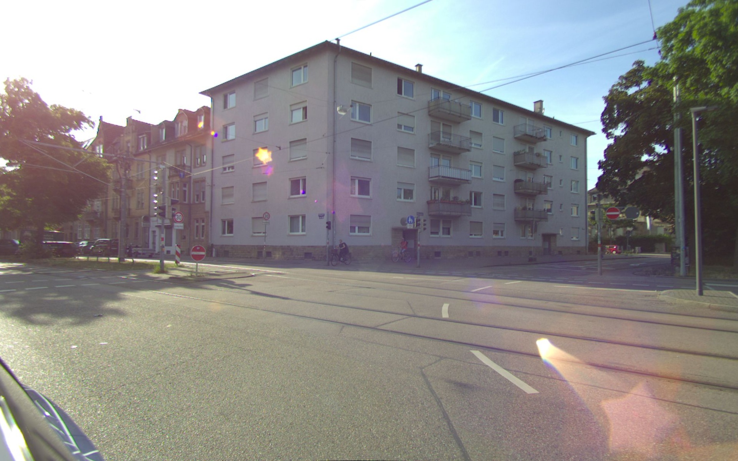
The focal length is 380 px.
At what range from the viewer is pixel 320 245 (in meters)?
28.1

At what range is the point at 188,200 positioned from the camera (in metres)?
38.9

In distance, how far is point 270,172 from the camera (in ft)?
104

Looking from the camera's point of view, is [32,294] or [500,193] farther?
[500,193]

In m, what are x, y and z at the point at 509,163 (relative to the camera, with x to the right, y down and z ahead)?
(15.34, -6.69, 40.33)

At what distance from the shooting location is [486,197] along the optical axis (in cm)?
3817

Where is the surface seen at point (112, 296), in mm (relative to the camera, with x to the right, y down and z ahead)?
(-6252, 1639, 9552)

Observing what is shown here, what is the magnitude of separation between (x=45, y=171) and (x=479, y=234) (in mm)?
35020

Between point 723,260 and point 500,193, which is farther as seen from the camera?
point 500,193

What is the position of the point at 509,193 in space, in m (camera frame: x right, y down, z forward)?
(15.28, -3.67, 40.17)

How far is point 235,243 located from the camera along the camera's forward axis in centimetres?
3426

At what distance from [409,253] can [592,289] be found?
22.1 meters

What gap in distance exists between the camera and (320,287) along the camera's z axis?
38.5 ft

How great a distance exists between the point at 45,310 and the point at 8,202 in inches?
1397

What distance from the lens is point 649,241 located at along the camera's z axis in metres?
64.6

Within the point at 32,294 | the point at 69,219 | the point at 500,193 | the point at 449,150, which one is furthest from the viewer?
the point at 500,193

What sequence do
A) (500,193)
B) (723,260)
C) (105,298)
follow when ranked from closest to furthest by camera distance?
(105,298) → (723,260) → (500,193)

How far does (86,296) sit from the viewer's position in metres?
9.71

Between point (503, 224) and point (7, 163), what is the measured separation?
4127 cm

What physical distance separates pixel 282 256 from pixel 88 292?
65.9 ft

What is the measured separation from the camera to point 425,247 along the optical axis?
33.3 metres

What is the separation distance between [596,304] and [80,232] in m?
66.9

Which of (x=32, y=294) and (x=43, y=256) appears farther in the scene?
(x=43, y=256)
